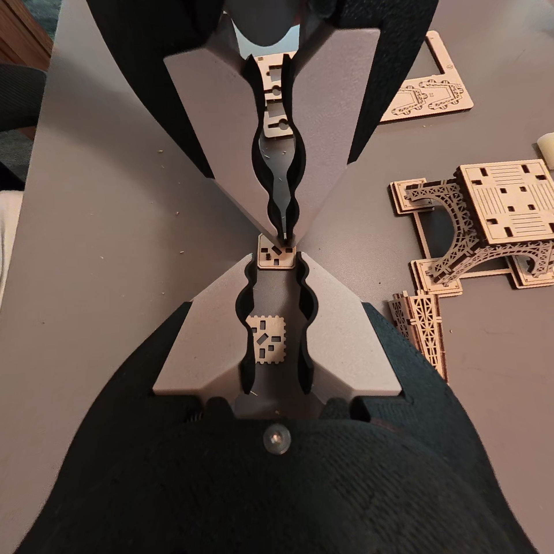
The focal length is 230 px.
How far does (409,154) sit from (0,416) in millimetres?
313

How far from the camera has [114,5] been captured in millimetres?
59

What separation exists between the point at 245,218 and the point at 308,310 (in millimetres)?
91

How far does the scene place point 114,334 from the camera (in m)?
0.145

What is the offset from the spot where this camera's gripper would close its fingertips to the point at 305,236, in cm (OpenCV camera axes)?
(2.0, -1.3, 0.7)

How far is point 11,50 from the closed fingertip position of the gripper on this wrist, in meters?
0.827

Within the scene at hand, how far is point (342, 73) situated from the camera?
72 millimetres

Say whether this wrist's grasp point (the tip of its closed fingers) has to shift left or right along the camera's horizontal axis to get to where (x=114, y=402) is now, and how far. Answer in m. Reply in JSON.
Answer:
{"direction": "left", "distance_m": 0.042}

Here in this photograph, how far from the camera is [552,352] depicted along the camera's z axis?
5.29 inches

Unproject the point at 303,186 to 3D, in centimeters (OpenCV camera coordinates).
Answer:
(1.2, -4.1, 10.5)

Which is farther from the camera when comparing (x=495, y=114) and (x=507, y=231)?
(x=495, y=114)

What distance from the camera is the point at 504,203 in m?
0.120

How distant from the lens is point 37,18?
55.28 inches

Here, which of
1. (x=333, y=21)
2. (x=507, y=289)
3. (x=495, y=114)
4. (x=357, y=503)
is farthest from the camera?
(x=495, y=114)

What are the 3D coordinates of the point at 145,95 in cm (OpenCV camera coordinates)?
(-4.2, -5.8, 7.5)

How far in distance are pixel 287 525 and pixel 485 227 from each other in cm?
14.5

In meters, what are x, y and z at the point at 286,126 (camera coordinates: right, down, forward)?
(0.007, -0.120, 0.186)

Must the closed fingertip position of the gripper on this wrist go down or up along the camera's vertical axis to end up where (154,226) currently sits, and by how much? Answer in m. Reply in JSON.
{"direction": "up", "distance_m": 0.021}

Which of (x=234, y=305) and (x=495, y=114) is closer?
(x=234, y=305)

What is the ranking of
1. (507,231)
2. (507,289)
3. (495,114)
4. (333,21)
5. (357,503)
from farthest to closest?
1. (495,114)
2. (507,289)
3. (507,231)
4. (333,21)
5. (357,503)

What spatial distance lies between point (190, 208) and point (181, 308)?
0.102 metres

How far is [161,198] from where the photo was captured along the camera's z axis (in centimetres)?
17.1

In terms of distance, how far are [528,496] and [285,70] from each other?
0.725ft

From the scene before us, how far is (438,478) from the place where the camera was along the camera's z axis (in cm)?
4.4

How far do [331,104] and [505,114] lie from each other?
0.663 ft

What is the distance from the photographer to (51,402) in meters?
0.135
